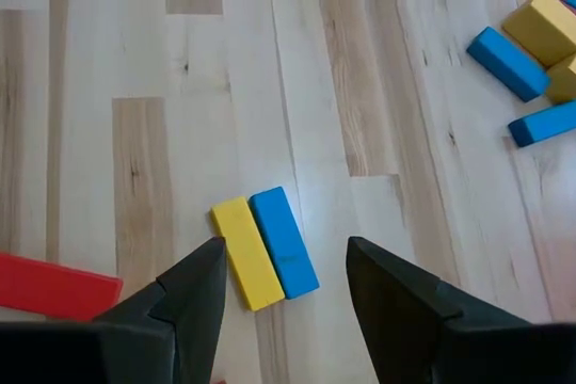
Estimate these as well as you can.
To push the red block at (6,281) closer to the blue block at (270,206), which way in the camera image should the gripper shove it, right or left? Right.
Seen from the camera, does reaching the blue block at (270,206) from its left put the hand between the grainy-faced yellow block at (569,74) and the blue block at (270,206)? No.
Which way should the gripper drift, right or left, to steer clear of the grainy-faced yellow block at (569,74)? Left.
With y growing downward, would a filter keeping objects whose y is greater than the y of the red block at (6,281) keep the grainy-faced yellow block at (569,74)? No.
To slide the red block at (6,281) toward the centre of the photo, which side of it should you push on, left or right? Left.
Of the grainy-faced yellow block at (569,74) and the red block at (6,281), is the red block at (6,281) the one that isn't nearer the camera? No.
